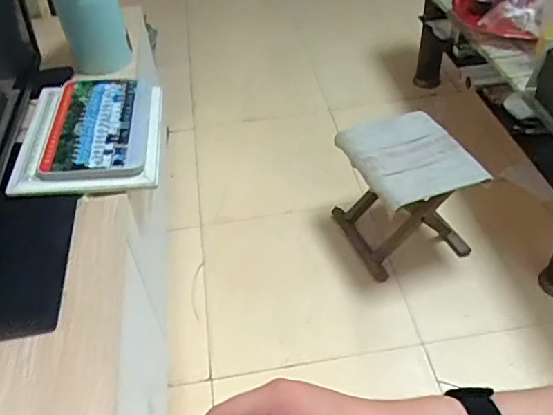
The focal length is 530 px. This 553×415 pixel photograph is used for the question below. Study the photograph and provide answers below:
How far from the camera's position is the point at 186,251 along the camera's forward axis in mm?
1653

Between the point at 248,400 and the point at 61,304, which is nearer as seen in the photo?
the point at 248,400

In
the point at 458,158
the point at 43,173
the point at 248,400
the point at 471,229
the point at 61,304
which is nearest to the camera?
the point at 248,400

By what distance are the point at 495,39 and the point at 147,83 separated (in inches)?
38.57

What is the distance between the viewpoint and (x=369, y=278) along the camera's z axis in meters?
1.477

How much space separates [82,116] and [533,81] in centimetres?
104.7

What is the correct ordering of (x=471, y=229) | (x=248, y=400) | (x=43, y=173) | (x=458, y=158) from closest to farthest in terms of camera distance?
(x=248, y=400) < (x=43, y=173) < (x=458, y=158) < (x=471, y=229)

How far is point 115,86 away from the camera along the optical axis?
1372mm

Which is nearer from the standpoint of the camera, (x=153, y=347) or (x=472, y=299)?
(x=153, y=347)

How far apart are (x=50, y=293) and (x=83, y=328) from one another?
83mm

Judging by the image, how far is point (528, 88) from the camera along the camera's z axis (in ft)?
4.191

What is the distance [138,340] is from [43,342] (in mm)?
393

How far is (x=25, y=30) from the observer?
1366 millimetres

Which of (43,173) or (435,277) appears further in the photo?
(435,277)

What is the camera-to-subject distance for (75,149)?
1146 millimetres

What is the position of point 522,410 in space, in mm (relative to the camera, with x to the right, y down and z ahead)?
(153, 127, 332)

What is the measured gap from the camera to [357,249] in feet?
5.090

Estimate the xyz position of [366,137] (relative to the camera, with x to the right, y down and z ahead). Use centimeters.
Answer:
(24.1, -18.7, 143.6)

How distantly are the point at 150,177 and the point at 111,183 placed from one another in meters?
0.079

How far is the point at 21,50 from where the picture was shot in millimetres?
1376

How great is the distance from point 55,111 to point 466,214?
1156 mm

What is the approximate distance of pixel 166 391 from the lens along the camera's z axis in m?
1.250

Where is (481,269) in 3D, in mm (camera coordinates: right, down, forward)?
(573, 173, 1491)
